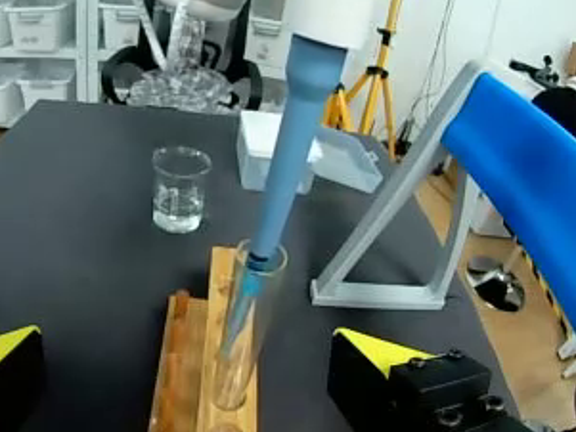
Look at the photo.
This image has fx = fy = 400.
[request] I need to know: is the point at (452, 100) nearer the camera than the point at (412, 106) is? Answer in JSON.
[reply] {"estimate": true}
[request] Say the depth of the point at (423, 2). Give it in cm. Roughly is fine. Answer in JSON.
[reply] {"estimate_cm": 215}
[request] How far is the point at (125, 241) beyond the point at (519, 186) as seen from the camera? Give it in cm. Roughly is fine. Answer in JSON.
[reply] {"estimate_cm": 20}
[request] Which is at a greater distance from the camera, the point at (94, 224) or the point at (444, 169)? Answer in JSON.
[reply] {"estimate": "point at (444, 169)"}
